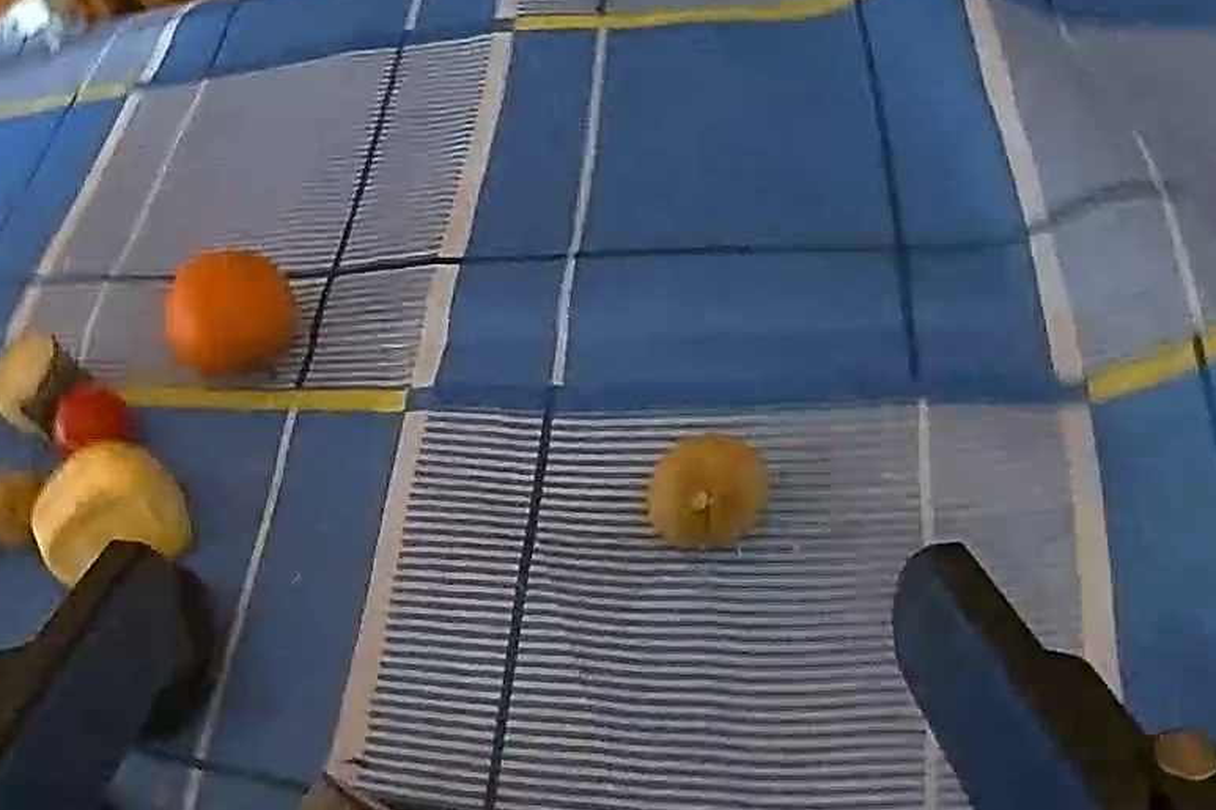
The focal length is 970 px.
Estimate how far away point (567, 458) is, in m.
0.238
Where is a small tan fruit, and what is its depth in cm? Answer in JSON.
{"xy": [714, 483], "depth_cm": 20.3}
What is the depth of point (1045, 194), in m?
0.231
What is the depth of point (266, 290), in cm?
26.7
